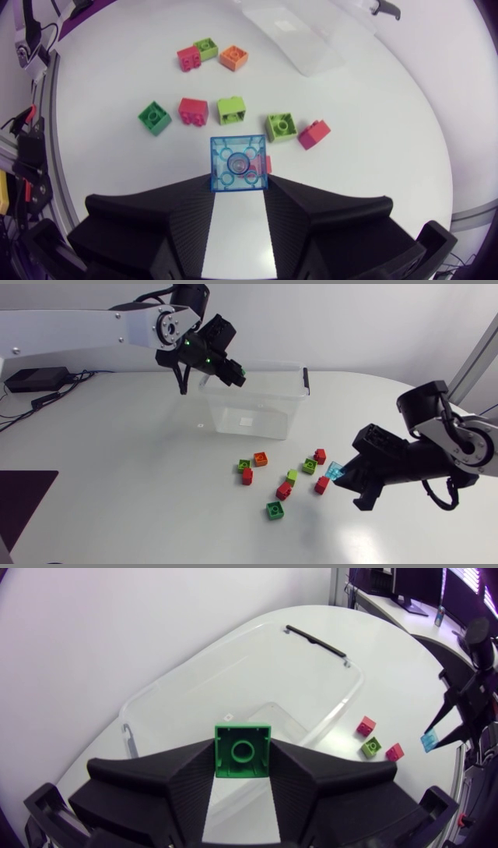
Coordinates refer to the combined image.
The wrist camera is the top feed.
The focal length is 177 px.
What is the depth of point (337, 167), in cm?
22.1
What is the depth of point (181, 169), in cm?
20.2
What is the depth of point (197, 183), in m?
0.08
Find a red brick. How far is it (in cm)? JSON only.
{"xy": [313, 134], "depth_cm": 20.2}
